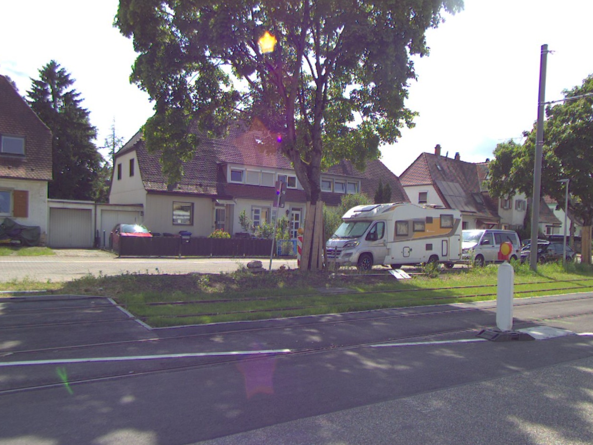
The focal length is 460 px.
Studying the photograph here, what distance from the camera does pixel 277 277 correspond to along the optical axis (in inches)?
526

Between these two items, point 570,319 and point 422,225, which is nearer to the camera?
point 570,319

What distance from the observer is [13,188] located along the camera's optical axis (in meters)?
23.5

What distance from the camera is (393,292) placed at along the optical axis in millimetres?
12511

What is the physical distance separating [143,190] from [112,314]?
20.1m

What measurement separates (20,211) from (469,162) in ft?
150

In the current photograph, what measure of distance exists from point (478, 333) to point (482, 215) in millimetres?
42328

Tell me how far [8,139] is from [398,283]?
24888 mm

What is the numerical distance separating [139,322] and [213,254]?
622 inches

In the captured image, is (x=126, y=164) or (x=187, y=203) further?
(x=187, y=203)

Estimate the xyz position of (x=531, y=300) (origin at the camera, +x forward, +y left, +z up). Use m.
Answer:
(12.05, -5.99, -1.93)

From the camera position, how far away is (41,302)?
8797 mm

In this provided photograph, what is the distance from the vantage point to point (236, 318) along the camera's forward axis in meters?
8.17

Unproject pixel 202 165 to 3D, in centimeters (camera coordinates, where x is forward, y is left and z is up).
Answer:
(3075, 624, 364)

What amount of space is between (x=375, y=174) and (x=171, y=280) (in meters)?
31.1

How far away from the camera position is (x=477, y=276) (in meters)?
18.0

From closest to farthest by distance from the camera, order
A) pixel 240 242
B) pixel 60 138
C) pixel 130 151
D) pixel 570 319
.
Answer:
1. pixel 570 319
2. pixel 240 242
3. pixel 130 151
4. pixel 60 138

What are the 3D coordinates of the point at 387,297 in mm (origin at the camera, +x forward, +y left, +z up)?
(11188, -2179, -1745)

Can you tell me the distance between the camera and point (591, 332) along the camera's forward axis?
8.13 m

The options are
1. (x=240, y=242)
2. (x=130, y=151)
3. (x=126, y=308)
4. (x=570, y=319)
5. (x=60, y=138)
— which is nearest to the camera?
(x=126, y=308)

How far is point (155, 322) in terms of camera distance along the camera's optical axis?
758 centimetres

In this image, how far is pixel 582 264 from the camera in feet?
80.5

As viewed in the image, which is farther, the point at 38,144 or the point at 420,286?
the point at 38,144
